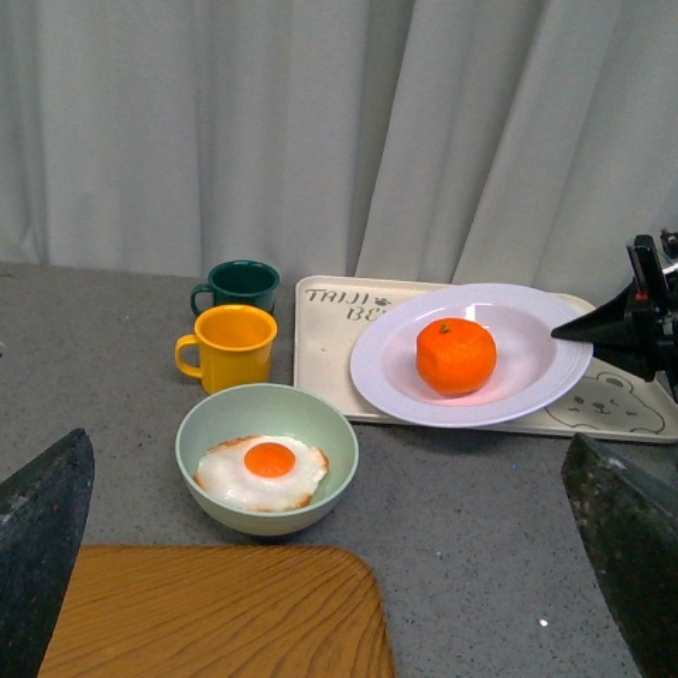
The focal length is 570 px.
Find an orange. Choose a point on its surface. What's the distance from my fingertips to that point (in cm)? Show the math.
Where the fingertips would meet: pixel (329, 449), depth ≈ 10.2 cm
Orange: pixel (456, 349), depth ≈ 52.3 cm
Ahead = object depth − fingertip depth = 52.3 − 10.2 = 42.1 cm
Right of the fingertips ≈ 16.1 cm
Down from the fingertips ≈ -1.6 cm
Total distance = √(ahead² + right² + down²) = √(42.1² + 16.1² + (-1.6)²) = 45.1 cm
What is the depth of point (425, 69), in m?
0.586
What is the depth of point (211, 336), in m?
0.546
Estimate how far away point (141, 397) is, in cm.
54.9
